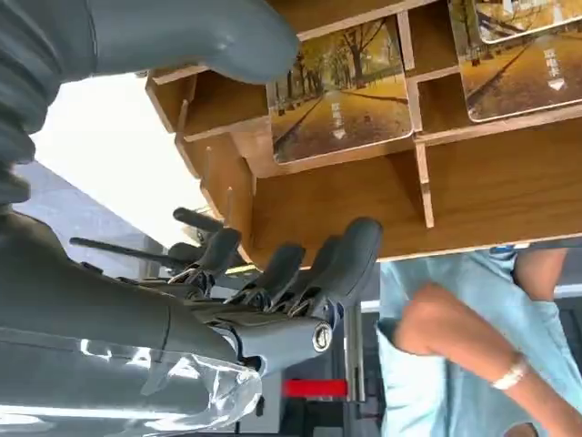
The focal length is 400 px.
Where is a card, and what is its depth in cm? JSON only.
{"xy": [339, 109], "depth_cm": 15.0}
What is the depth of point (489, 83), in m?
0.133
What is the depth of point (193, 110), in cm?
17.8
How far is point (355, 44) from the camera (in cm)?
14.9
